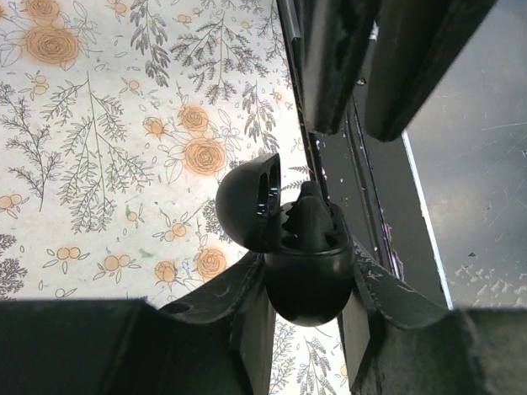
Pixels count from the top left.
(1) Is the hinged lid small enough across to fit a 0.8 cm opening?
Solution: no
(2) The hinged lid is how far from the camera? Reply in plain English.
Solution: The z-distance from the camera to the hinged lid is 9.4 cm.
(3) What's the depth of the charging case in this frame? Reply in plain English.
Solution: In camera coordinates, the charging case has a depth of 8.9 cm.
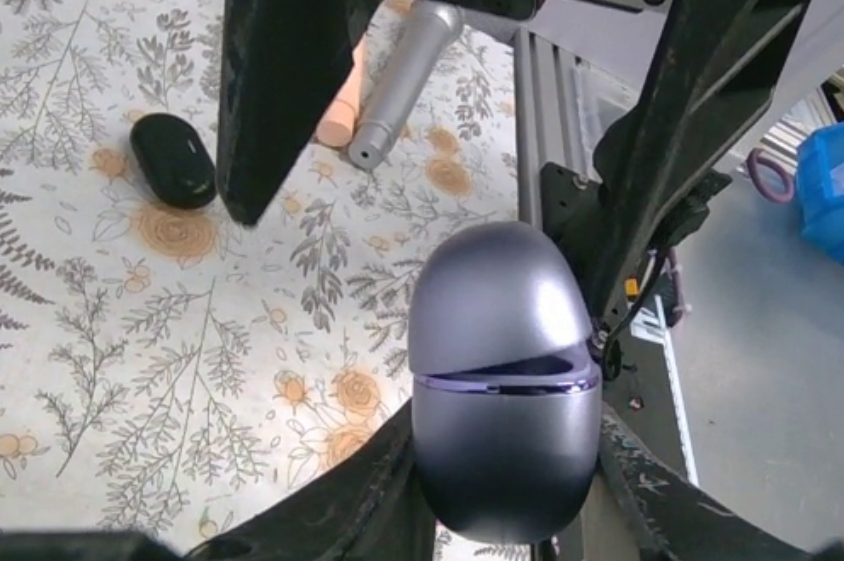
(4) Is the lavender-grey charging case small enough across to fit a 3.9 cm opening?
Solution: yes
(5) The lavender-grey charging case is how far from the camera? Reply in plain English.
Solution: The z-distance from the camera to the lavender-grey charging case is 9.5 cm.
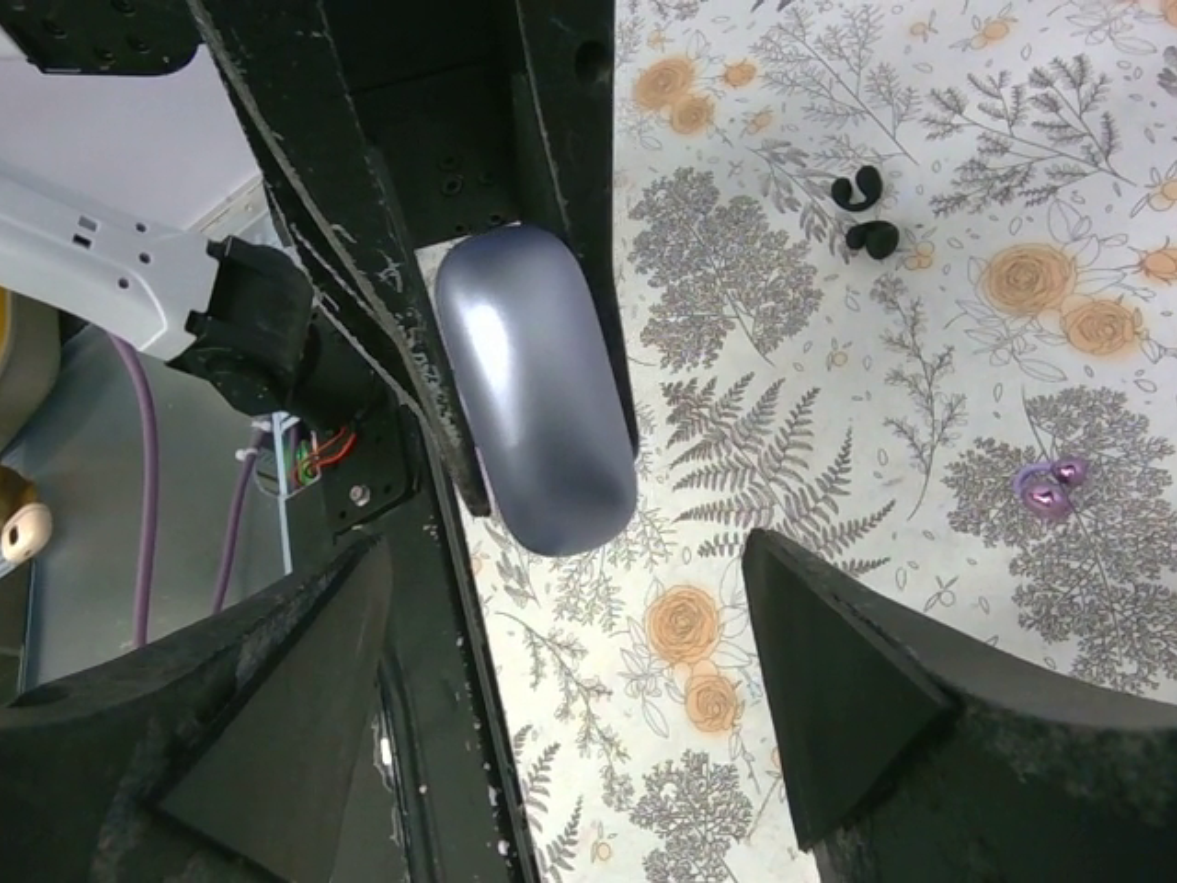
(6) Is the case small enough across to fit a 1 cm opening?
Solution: no
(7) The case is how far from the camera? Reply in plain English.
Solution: The z-distance from the camera to the case is 13.2 cm.
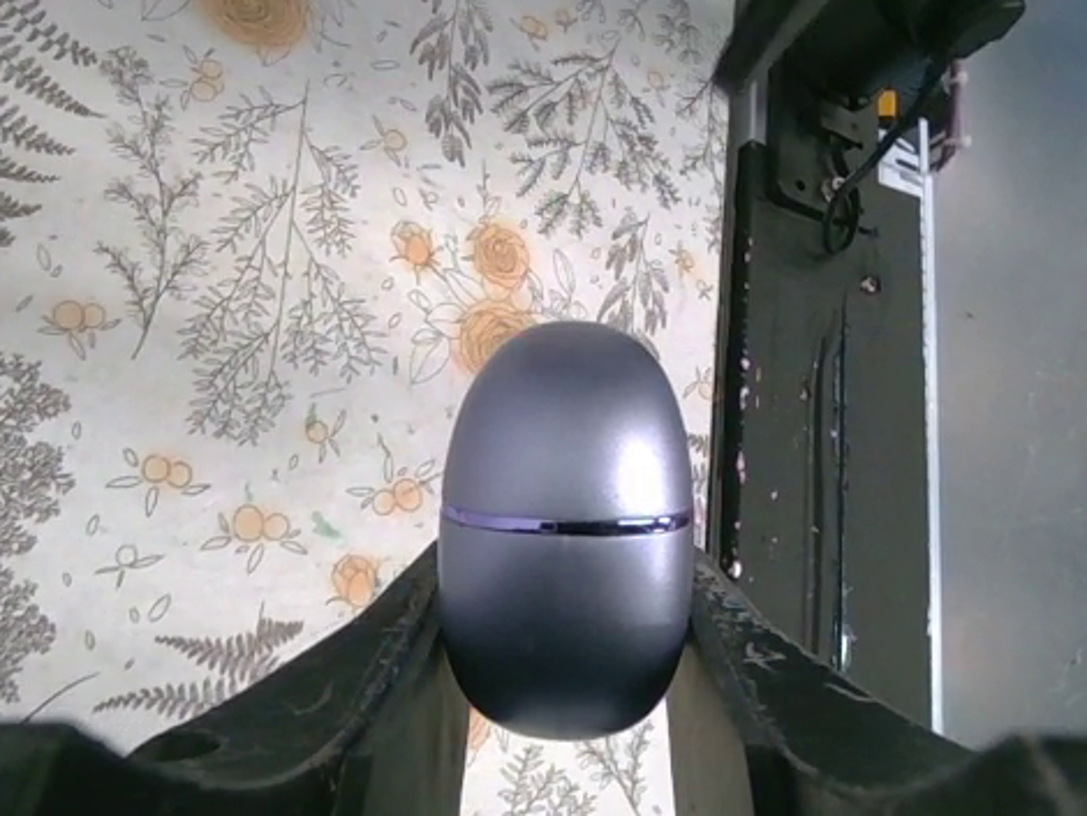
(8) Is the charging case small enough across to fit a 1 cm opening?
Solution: no
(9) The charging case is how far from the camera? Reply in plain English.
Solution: The z-distance from the camera to the charging case is 9.9 cm.
